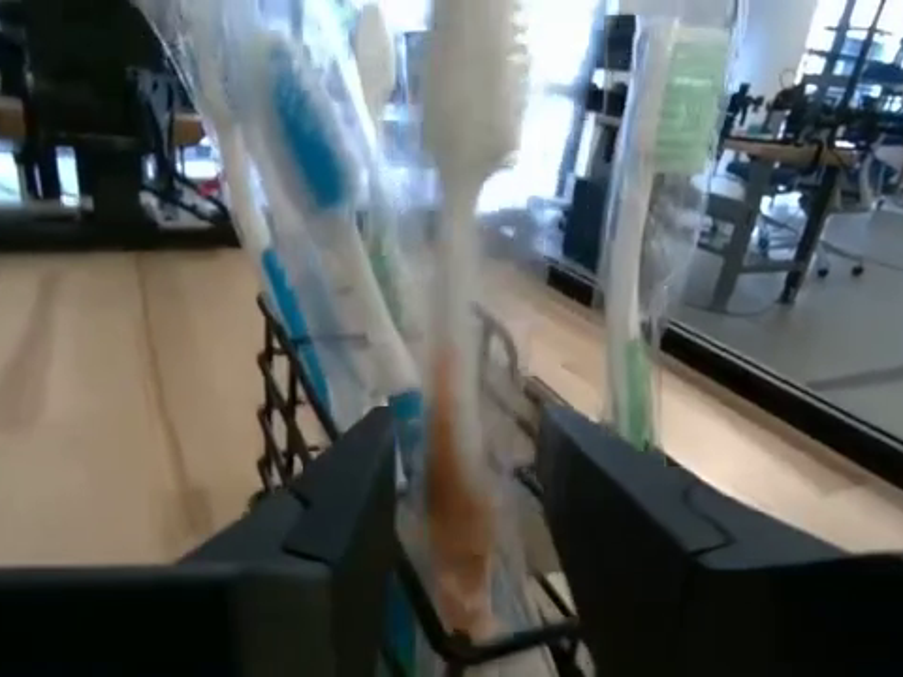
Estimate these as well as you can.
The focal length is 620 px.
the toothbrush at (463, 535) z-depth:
10.6 cm
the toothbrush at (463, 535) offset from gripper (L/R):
left: 0.3 cm
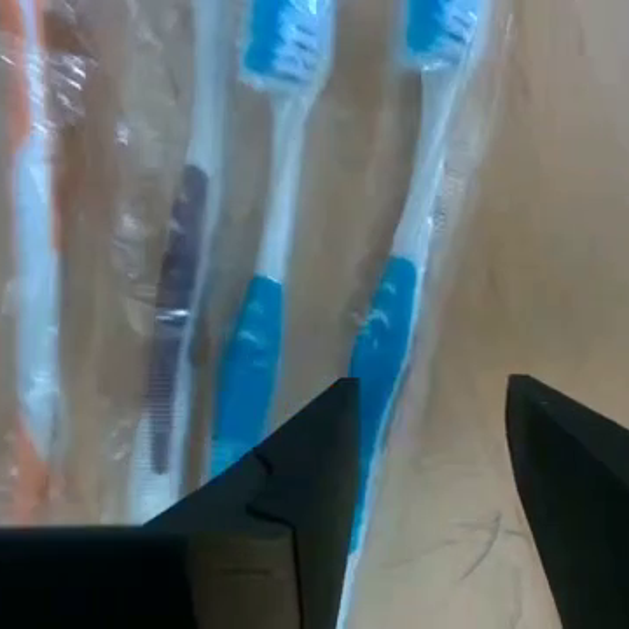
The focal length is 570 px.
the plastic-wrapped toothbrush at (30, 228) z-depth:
11.7 cm
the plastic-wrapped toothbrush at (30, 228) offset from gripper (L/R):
left: 8.5 cm
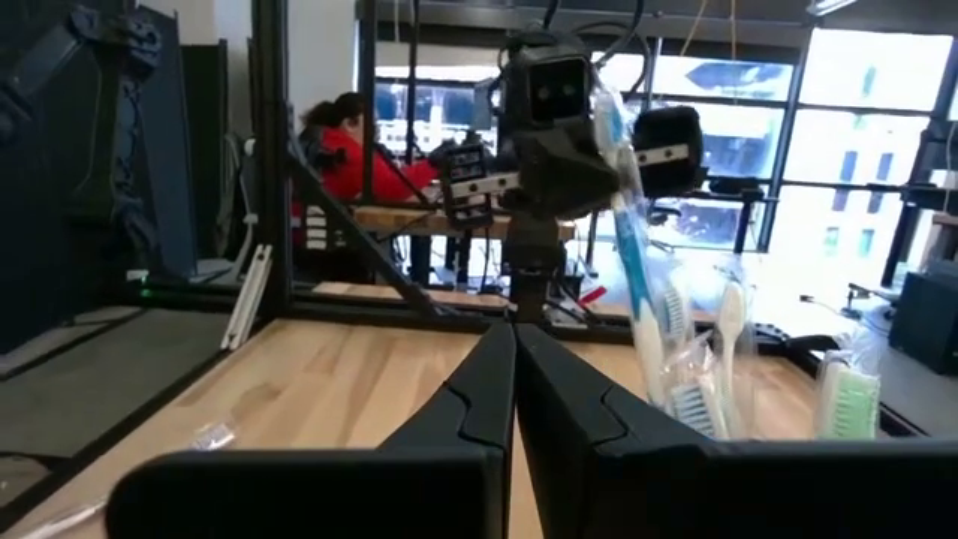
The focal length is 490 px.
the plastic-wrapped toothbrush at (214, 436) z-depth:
42.4 cm
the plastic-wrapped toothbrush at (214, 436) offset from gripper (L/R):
left: 24.0 cm
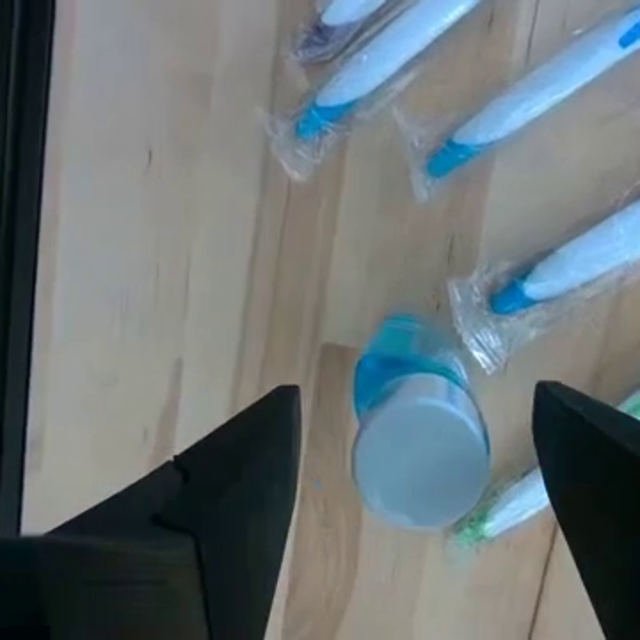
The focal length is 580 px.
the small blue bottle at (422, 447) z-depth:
9.7 cm
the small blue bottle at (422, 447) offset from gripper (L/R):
left: 0.2 cm
